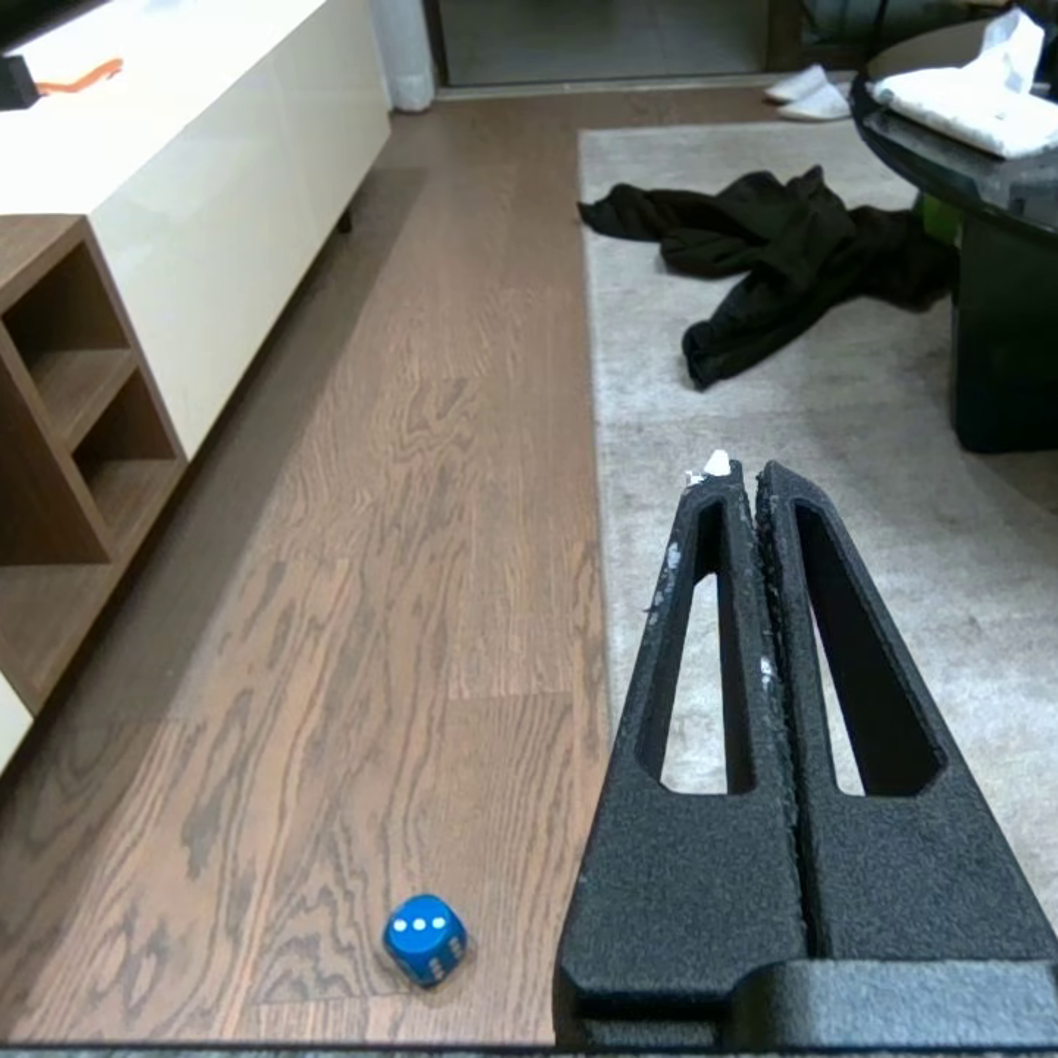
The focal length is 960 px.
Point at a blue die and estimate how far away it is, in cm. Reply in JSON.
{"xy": [426, 939], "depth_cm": 72.0}
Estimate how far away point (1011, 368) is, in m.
1.16
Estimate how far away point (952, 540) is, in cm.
112.8
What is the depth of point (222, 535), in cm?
116.4
